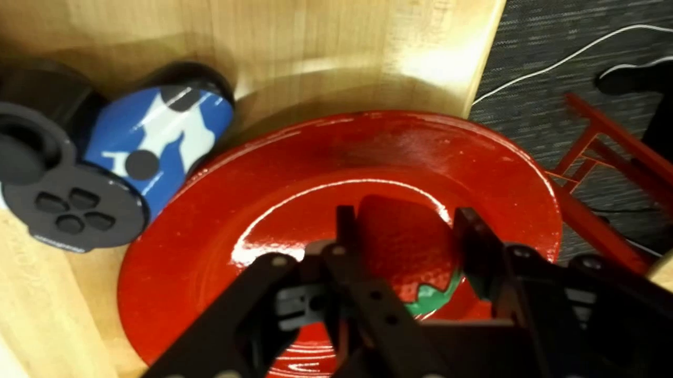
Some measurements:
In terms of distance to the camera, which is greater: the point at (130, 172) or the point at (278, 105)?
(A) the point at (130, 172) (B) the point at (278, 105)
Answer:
B
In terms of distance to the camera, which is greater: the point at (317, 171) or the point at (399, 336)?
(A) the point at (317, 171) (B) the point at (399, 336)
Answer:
A
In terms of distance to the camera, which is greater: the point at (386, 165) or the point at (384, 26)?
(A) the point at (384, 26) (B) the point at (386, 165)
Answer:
B
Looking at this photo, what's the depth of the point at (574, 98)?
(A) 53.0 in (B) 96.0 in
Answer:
A
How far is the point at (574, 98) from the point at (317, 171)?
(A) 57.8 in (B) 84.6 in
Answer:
A
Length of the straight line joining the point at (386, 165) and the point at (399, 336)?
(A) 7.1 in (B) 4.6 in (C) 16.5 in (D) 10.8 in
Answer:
B
